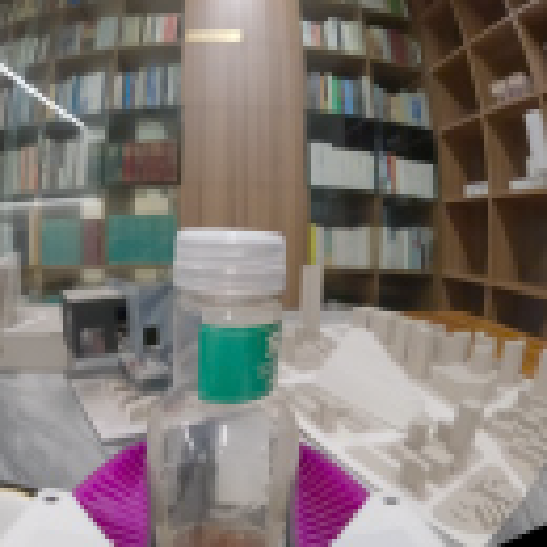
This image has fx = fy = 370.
**I'd like the distance from the camera to pixel column 431, row 347.**
The distance between the camera and pixel column 431, row 347 comes out to 0.73 metres.

**Does pixel column 473, row 305 appear closer to the camera than pixel column 456, row 456 in this picture? Answer yes or no.**
no

**Please report the distance between the lens and pixel column 225, row 86.**
The estimated depth of pixel column 225, row 86 from the camera is 2.05 metres.

**Where along the depth axis is pixel column 330, row 77, counting from the camera?**
The depth of pixel column 330, row 77 is 2.15 metres.

